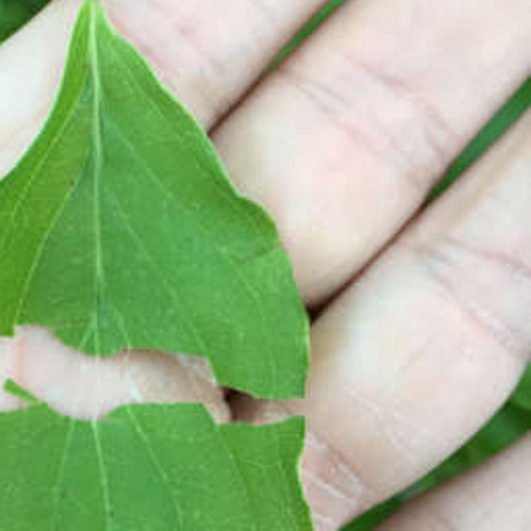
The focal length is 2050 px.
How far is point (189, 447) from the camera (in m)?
0.22
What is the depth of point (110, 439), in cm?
22.0
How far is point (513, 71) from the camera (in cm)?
24.4
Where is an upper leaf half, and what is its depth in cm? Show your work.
Location: (135, 232)
Edge pixels: (44, 129), (275, 393)
Size in the image = sqrt((275 - 44)^2 + (393 - 129)^2) = 351 px
Real size ≈ 3.8 cm
Depth = focal length * real size / size in the image = 2050 * 3.8 / 351 = 22.2 cm
